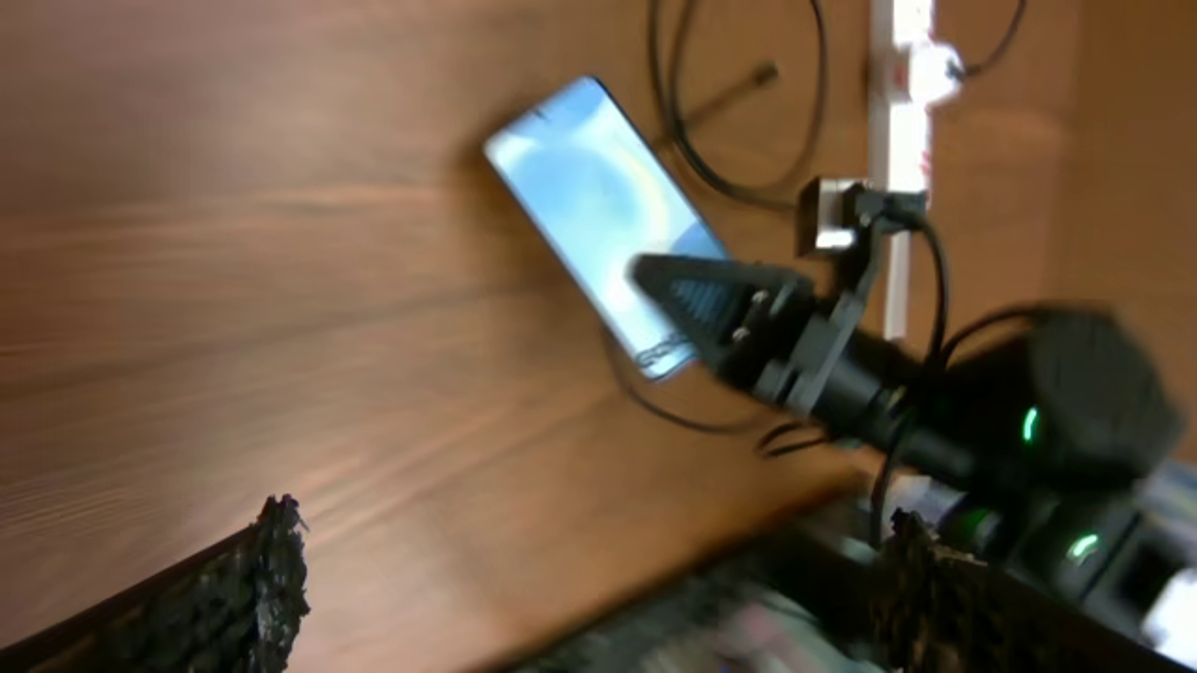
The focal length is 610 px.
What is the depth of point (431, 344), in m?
0.395
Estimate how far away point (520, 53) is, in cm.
38.9
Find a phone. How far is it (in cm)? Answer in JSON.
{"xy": [608, 208], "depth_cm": 33.3}
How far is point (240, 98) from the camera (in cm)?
31.6
